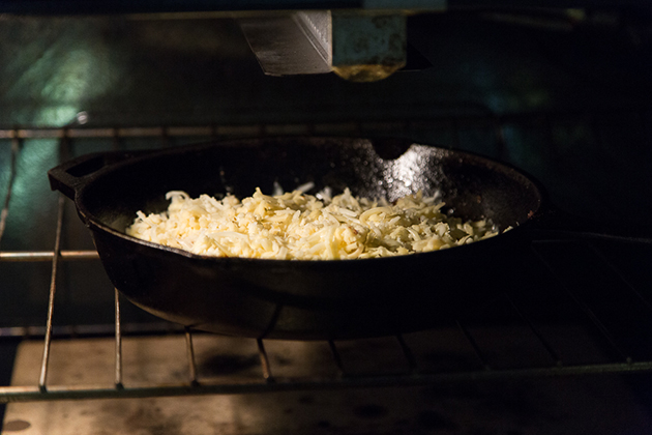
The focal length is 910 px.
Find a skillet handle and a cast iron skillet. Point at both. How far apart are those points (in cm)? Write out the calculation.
Skillet handle: at (85, 170), depth ≈ 65.4 cm
Cast iron skillet: at (301, 283), depth ≈ 48.9 cm
Offset across the image ≈ 17.3 cm
Depth offset = 65.4 - 48.9 = 16.5 cm
Distance = √(offset across the image² + depth offset²) = √(17.3² + 16.5²) = 23.9 cm
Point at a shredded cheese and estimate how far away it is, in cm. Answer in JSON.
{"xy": [306, 226], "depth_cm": 59.3}
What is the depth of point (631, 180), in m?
0.813
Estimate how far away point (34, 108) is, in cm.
82.7
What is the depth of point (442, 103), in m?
0.849
